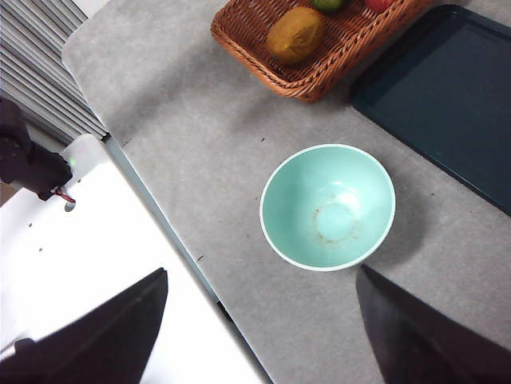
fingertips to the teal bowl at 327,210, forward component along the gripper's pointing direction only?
The teal bowl at 327,210 is 237 mm ahead.

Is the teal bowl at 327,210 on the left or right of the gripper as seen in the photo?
Confirmed: right.

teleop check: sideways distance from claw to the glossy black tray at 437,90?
Around 183 mm to the right.

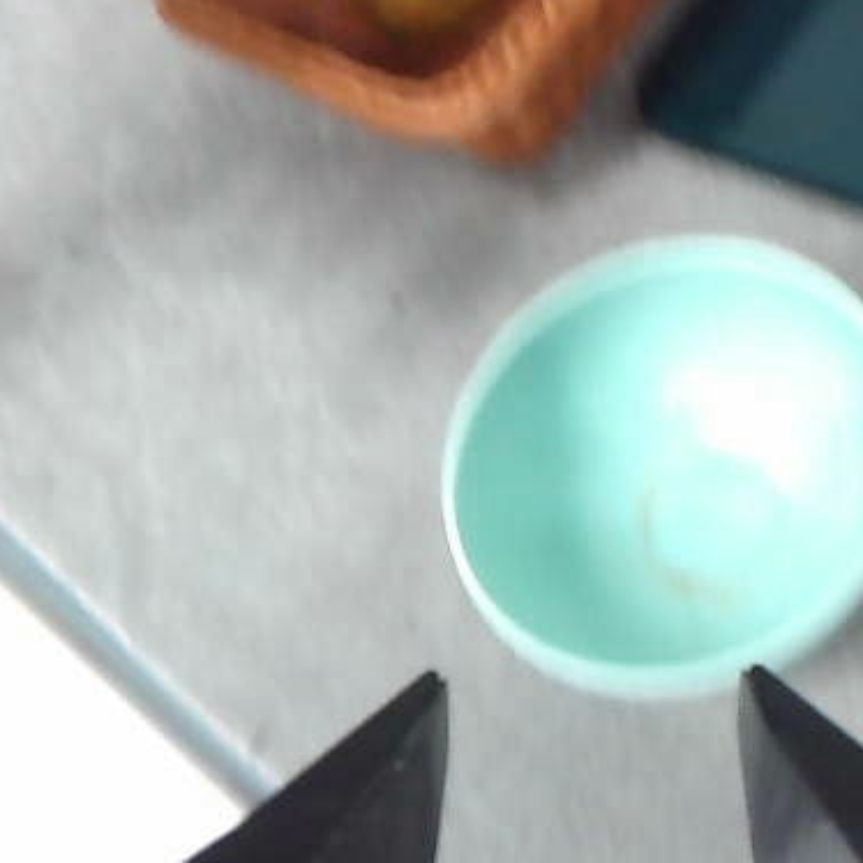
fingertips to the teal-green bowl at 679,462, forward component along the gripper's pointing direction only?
The teal-green bowl at 679,462 is 189 mm ahead.

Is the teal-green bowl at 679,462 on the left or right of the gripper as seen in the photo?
Confirmed: right.

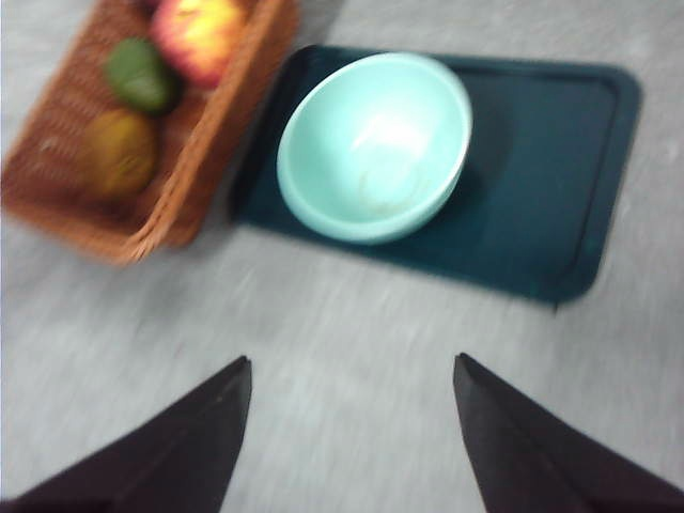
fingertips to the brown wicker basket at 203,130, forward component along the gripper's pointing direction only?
The brown wicker basket at 203,130 is 243 mm ahead.

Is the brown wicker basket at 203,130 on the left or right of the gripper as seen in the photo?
Confirmed: left.

